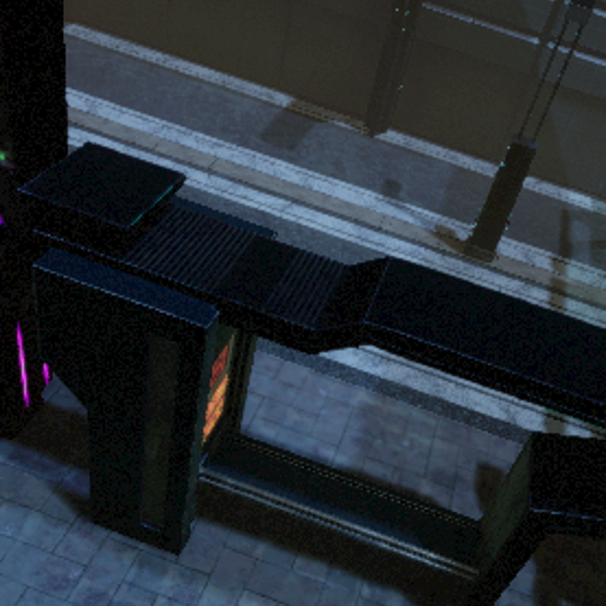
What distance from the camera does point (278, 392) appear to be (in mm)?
10174

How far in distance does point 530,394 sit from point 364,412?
15.8 ft

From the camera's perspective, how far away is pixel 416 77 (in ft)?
57.9

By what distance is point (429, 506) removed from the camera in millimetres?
7976

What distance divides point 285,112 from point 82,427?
1116 centimetres

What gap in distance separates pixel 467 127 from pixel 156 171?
1289cm

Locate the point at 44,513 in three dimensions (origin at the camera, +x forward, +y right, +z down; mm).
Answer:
(7996, -2915, 2423)

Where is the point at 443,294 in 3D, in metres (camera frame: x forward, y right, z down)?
(6.16, 1.26, -0.06)

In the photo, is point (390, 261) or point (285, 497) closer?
point (390, 261)

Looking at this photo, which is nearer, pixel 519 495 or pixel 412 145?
pixel 519 495

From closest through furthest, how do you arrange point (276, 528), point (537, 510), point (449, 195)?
point (537, 510)
point (276, 528)
point (449, 195)

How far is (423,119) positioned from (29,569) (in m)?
14.4

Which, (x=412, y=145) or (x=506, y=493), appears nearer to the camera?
(x=506, y=493)

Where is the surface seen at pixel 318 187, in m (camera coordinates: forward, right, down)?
(15.30, 0.38, -2.42)

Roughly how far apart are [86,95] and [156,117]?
165 cm

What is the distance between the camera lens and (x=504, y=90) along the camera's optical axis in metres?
17.1

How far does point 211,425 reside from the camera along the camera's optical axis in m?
7.88

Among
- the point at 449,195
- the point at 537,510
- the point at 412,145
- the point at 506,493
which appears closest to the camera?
the point at 537,510

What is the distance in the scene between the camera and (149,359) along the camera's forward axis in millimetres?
6275

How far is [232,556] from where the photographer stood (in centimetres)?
793

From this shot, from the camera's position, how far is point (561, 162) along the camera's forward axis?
17592 mm

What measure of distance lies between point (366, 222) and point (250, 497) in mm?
8052

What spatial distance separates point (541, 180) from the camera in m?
17.9
